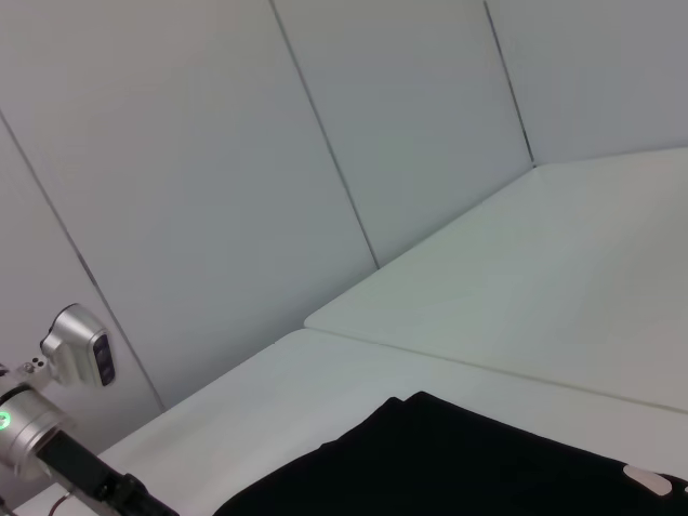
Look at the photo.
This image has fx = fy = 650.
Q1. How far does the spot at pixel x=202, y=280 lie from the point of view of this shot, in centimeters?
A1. That's 90.8cm.

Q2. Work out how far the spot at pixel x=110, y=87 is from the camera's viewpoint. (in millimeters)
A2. 826mm, roughly.

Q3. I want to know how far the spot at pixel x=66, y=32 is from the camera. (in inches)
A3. Roughly 31.3in from the viewpoint.

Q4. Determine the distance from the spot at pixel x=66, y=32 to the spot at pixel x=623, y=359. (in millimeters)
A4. It's about 711mm.

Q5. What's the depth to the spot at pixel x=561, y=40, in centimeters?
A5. Looks like 102.6cm.

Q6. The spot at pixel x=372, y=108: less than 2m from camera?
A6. yes

